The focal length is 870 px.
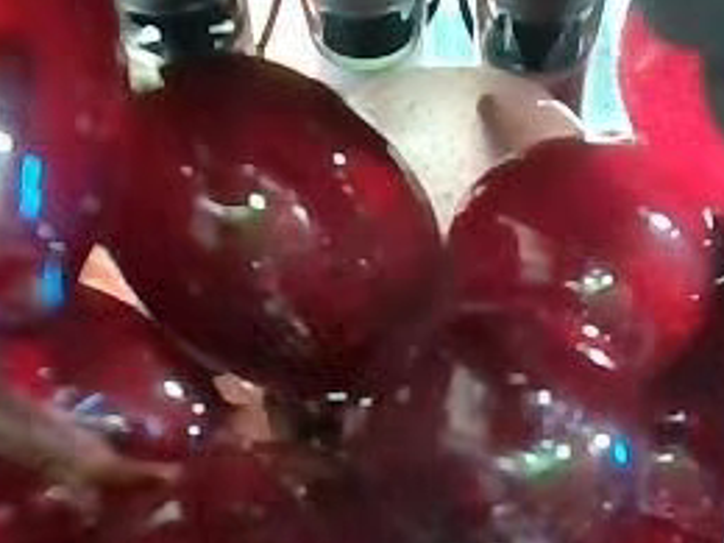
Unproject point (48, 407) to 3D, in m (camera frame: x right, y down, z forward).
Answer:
(-0.027, 0.012, 0.079)

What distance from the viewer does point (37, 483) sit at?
78 mm

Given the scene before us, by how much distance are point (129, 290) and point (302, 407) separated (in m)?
0.02

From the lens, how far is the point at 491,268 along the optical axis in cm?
8.2

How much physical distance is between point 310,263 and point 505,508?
0.03m

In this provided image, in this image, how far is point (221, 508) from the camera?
76mm

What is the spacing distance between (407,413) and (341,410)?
0.01 metres

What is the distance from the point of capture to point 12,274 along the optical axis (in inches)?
2.91

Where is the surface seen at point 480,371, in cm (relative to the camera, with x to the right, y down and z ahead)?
(1.0, 0.9, 7.4)

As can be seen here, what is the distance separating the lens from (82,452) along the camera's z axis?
0.08 meters

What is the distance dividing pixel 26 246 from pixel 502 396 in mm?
40

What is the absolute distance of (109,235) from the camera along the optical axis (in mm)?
85

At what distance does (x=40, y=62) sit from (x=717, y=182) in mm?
65

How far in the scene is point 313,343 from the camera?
8.4 centimetres

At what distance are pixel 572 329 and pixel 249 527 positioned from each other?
0.03 metres

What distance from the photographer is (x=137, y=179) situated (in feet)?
0.28

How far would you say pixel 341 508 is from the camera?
0.08 meters

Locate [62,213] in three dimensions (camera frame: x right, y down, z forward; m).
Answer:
(-0.024, -0.004, 0.076)
